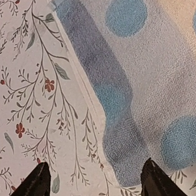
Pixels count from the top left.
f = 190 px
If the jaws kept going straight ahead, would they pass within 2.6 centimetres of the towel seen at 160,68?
no
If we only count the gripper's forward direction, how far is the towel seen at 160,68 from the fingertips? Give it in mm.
65
